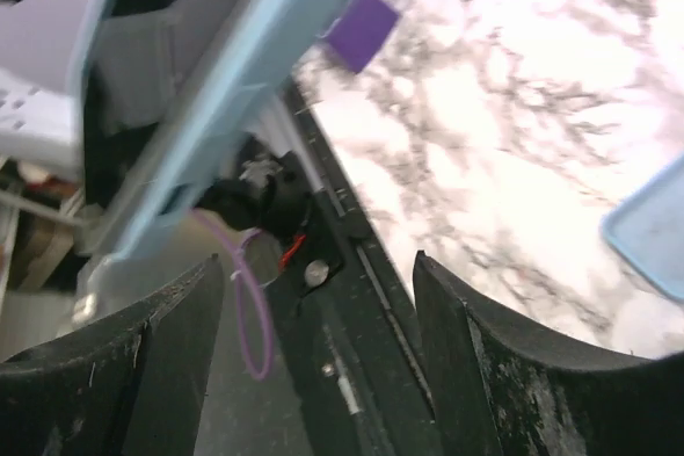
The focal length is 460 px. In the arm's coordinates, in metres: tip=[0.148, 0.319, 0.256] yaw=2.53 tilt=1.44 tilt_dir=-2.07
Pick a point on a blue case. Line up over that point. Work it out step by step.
Blue case: at (656, 226)
Spot straight below the gripper: (547, 374)
Gap right in the picture ≈ 0.093 m
Gap up in the picture ≈ 0.082 m
Picture right, in the arm's axes = (cos(yaw), sin(yaw)) = (cos(2.53), sin(2.53)) = (-0.819, 0.574)
Picture up, in the arm's axes = (-sin(yaw), cos(yaw)) = (-0.574, -0.819)
Move = gap right × picture right + gap up × picture up = 0.093 × (-0.819, 0.574) + 0.082 × (-0.574, -0.819) = (-0.123, -0.014) m
Target = tip + move = (0.148, 0.319) + (-0.123, -0.014) = (0.025, 0.305) m
Distance to move = √((-0.123)² + (-0.014)²) = 0.124 m
Lined up already (within 0.02 m)? 0.124 ≥ 0.02, so no
